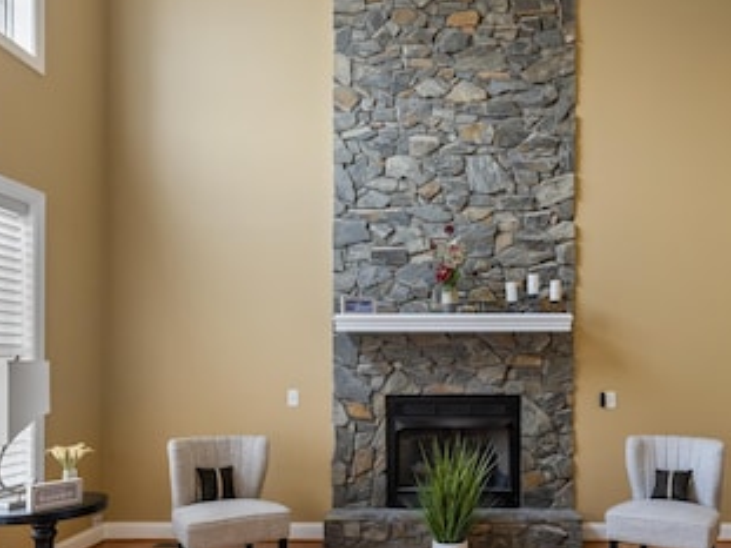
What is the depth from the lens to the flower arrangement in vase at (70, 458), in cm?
365.8
